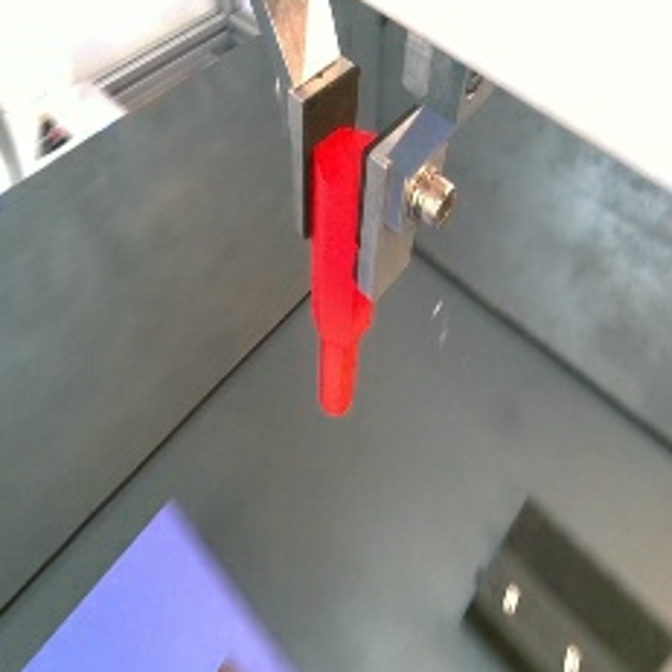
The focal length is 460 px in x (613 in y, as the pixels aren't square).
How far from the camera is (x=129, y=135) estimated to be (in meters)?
0.410

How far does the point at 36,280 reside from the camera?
0.368 meters

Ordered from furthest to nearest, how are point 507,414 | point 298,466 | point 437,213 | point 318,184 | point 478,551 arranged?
1. point 507,414
2. point 298,466
3. point 478,551
4. point 318,184
5. point 437,213

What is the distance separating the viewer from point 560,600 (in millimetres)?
364

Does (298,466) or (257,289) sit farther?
(257,289)

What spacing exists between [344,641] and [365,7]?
1.738ft

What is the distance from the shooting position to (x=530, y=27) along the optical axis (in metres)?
0.067

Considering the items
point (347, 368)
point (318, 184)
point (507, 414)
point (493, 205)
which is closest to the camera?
point (318, 184)

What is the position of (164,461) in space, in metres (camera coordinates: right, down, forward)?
(-0.162, 0.089, 0.424)

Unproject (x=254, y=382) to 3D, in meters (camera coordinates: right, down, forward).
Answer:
(-0.084, 0.036, 0.468)

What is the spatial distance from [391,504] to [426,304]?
0.189 metres

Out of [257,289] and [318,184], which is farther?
[257,289]

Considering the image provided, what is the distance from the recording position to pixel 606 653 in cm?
34.9

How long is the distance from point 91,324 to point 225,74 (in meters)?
0.230

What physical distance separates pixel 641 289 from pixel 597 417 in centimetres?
10.2

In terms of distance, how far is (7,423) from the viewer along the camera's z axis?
35.5 centimetres

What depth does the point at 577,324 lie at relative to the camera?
1.549ft

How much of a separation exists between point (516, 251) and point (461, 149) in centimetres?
11.0

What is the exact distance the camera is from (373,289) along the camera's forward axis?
5.19 inches

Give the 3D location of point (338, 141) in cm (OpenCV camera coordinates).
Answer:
(0.1, -4.4, 13.6)

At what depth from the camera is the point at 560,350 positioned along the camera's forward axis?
0.480 meters

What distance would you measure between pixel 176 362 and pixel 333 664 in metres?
0.243

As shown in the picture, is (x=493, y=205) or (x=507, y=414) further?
(x=493, y=205)
